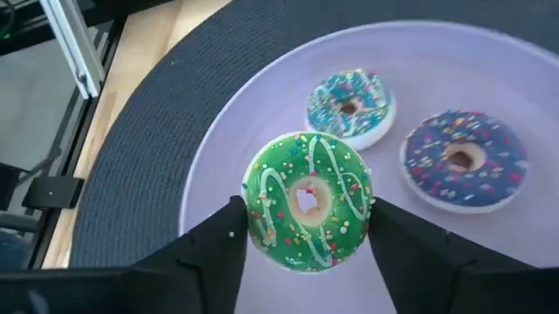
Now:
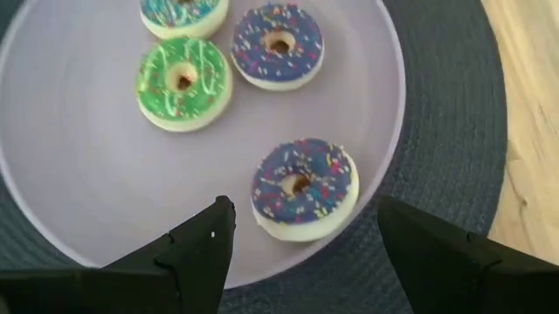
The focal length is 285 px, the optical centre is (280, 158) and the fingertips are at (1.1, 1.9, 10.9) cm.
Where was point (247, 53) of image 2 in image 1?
[426, 171]
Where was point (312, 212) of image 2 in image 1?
out of view
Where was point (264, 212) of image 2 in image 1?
out of view
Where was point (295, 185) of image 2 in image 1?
out of view
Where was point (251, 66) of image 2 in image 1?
[431, 187]
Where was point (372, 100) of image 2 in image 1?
out of view
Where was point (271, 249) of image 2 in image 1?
out of view
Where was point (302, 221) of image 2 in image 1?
out of view
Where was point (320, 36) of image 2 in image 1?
[524, 151]
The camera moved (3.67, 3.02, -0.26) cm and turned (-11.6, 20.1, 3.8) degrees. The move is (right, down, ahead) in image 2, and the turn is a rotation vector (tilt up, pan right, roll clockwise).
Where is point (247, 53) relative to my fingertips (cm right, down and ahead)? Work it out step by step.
In image 1: (426, 171)
Lens distortion: small
Corrected for the turn = (426, 171) rotated by (11.6, -20.1, -3.8) degrees = (315, 108)
Shift in x = 315 - 247 = 68 px
Pixels from centre = 315 - 280 = 35 px
Depth = (focal length · move right - pixels from centre · move ahead) / shift = (285 · 3.67 - 35 · (-0.26)) / 68 = (1045.95 - (-9.1)) / 68 = 1055.05 / 68 = 15.5 cm
Right of the camera = (x - centre x) · depth / focal length = (247 - 280) · 15.5 / 285 = -1.8 cm
Down from the camera = (y - centre y) · depth / focal length = (53 - 158) · 15.5 / 285 = -5.7 cm
From the fingertips = (right, down, depth) - fingertips = (-1.8, -5.7, 15.5) - (1.1, 1.9, 10.9) = (-2.9, -7.6, 4.6) cm
Between the fingers? no
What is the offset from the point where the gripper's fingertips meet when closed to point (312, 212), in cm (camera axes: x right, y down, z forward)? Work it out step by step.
In image 1: out of view, so can't triangulate
Depth ≈ 12.5 cm
Right of the camera = (x - centre x) · depth / focal length = (312 - 280) · 12.5 / 285 = 1.4 cm
Down from the camera = (y - centre y) · depth / focal length = (212 - 158) · 12.5 / 285 = 2.4 cm
From the fingertips = (right, down, depth) - fingertips = (1.4, 2.4, 12.5) - (1.1, 1.9, 10.9) = (0.3, 0.5, 1.6) cm
Between the fingers? maybe
